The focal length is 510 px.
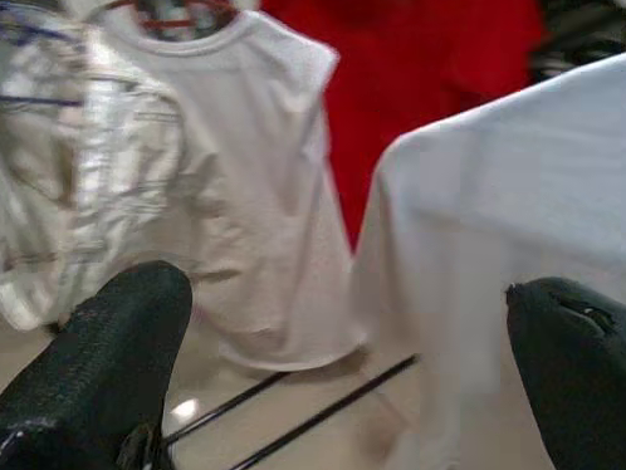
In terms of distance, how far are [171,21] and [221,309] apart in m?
0.387

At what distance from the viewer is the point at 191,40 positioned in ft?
2.002

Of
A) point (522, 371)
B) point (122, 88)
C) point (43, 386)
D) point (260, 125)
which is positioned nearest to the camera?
point (43, 386)

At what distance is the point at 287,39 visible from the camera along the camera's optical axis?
1.917 ft

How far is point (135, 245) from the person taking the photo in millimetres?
562

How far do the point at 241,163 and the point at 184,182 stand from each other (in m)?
0.142

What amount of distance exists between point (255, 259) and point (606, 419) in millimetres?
611

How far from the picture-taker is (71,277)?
1.684 ft

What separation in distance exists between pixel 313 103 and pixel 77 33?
0.262 metres

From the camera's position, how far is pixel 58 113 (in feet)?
1.977

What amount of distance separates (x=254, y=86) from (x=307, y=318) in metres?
0.410

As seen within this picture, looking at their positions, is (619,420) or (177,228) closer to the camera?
(619,420)

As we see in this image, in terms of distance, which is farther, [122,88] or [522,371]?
[122,88]

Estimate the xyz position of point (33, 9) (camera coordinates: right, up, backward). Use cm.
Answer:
(-30.5, 24.6, -56.1)

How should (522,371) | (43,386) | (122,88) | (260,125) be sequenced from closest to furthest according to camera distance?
(43,386) → (522,371) → (122,88) → (260,125)

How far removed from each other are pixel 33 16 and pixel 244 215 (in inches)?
12.36

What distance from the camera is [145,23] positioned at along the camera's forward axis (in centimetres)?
61.2

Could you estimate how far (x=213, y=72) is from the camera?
62.6 centimetres

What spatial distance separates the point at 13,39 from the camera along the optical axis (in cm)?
54.8

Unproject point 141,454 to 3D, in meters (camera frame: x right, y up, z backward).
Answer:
(-0.024, -0.031, -0.072)

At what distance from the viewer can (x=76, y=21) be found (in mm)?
563

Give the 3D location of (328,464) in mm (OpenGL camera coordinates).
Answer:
(29, -418, -916)

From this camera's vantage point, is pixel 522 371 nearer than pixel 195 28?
Yes
